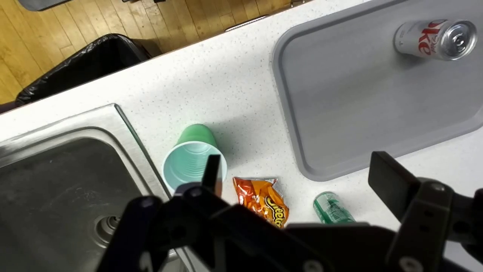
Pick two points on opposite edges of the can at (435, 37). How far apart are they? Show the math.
Actual size ≈ 5.7 cm
Edges: (435, 19), (435, 58)
Apparent size = 58 - 19 = 39 px
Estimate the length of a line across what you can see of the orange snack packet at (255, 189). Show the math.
Actual size ≈ 11.7 cm
Edges: (235, 177), (288, 209)
Apparent size = √((288 - 235)² + (209 - 177)²) = 62 px
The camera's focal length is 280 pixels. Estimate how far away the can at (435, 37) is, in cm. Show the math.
Depth = focal length · actual size / apparent size = 280 · 5.7 / 39 = 40.9 cm
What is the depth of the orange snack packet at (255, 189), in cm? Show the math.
Depth = focal length · actual size / apparent size = 280 · 11.7 / 62 = 52.8 cm
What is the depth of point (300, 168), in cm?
53.9
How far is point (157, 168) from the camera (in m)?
0.515
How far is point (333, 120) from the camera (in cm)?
52.0
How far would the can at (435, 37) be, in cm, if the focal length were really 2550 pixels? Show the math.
Depth = focal length · actual size / apparent size = 2550 · 5.7 / 39 = 372.7 cm
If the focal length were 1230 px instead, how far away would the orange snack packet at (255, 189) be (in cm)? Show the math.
Depth = focal length · actual size / apparent size = 1230 · 11.7 / 62 = 232.1 cm
